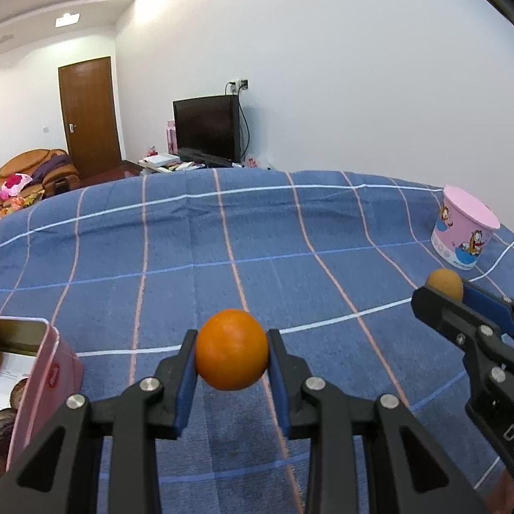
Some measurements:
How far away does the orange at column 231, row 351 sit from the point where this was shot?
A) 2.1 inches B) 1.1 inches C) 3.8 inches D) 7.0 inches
C) 3.8 inches
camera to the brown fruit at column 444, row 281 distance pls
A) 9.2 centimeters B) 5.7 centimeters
A) 9.2 centimeters
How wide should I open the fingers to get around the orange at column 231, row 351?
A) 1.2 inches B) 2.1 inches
A) 1.2 inches
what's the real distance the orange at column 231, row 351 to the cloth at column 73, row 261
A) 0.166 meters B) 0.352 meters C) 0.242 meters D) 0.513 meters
C) 0.242 meters
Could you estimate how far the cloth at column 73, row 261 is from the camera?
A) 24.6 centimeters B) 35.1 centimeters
A) 24.6 centimeters
